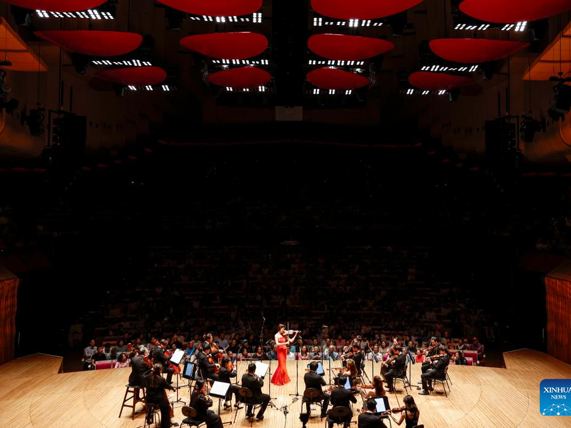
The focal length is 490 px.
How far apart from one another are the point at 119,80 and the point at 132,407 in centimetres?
772

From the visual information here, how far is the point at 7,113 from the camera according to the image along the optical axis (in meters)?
9.86

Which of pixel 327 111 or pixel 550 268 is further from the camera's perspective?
pixel 327 111

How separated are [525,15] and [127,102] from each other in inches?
568

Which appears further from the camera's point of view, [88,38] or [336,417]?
[88,38]

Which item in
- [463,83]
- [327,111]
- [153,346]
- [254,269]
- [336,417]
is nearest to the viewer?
[336,417]

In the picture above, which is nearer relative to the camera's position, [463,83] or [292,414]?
[292,414]

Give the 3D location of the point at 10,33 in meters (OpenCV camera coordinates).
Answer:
(-4.31, -2.83, 7.61)

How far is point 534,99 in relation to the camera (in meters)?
12.0

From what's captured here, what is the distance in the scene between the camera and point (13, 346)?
11.7m

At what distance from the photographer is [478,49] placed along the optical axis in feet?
30.9

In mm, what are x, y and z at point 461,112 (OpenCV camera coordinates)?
(6219, -3590, 17517)

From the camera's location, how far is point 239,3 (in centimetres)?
757

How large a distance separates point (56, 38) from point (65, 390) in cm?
668

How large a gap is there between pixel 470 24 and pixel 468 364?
7451 millimetres

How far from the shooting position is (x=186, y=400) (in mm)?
8838

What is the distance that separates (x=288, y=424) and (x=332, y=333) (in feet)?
18.2

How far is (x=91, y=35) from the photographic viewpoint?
862 centimetres

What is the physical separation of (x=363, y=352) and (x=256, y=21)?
6.84 m

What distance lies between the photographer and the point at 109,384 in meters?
9.85

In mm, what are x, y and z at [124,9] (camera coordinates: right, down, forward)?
(-4227, -5358, 12777)

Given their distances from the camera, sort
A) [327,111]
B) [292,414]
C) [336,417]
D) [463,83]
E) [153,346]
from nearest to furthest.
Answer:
1. [336,417]
2. [292,414]
3. [153,346]
4. [463,83]
5. [327,111]

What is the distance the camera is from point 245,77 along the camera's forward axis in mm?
11786
